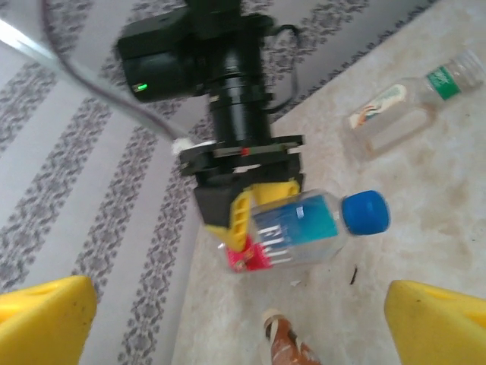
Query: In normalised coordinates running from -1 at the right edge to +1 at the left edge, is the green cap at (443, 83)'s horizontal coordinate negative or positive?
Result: negative
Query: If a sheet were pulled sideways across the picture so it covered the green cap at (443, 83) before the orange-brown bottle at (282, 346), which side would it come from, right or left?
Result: right
